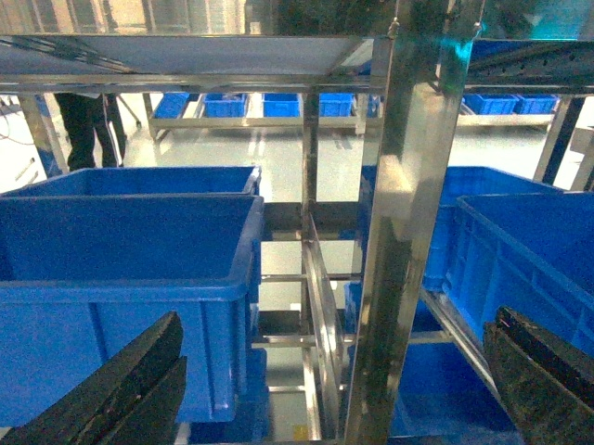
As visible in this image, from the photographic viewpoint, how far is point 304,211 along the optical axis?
102.4 cm

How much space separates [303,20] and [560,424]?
163 millimetres

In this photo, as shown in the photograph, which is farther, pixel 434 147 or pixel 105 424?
pixel 434 147

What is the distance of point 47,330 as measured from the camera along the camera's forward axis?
1.131ft

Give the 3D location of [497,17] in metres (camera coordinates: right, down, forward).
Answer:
(0.081, -0.092, 0.158)

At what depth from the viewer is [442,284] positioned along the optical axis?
640mm

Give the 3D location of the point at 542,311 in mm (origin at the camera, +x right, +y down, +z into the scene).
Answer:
(244, 83, 385)

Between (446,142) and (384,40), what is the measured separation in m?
0.057

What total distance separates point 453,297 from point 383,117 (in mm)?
496

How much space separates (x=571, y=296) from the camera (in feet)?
1.121

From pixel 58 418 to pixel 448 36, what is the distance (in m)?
0.178

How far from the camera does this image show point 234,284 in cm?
33.0

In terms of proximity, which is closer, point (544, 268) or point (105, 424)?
point (105, 424)

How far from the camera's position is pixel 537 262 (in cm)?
38.7

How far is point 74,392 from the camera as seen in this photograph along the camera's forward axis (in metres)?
0.072

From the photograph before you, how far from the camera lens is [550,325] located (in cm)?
37.3

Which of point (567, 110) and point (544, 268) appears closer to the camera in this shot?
point (544, 268)
